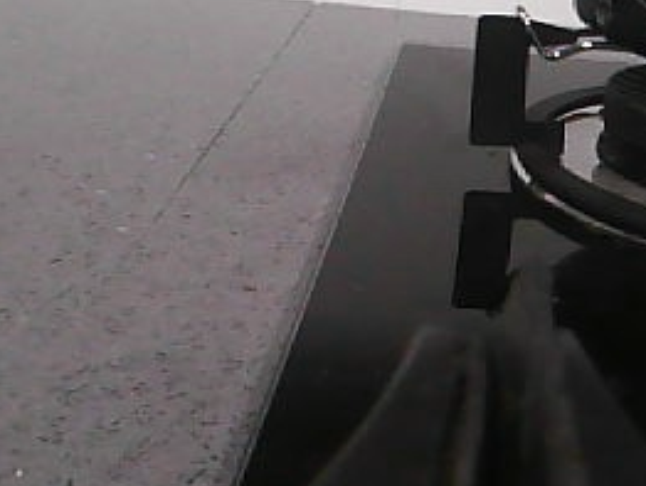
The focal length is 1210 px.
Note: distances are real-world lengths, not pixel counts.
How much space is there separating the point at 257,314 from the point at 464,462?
271mm

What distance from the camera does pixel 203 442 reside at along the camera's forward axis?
30.1 cm

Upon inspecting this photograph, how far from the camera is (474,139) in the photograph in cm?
44.9

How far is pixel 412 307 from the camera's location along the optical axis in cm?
36.0

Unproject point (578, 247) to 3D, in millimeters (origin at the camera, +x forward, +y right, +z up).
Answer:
(402, 85, -2)

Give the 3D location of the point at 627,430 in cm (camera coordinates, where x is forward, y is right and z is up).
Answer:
(9.2, 2.3, -1.4)

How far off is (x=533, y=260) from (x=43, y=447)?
0.545 feet

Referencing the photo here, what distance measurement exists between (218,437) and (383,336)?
0.06m

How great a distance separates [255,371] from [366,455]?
0.24m

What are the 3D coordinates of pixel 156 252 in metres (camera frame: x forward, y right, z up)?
(0.399, -0.052, -0.003)

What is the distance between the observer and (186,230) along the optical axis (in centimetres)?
41.4

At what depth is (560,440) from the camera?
0.296ft

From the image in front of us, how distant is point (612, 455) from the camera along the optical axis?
0.09 meters

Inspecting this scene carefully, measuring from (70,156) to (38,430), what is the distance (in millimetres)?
189

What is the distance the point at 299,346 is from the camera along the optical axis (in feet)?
1.11

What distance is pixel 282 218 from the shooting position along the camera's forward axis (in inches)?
16.85

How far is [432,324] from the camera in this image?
1.147 feet
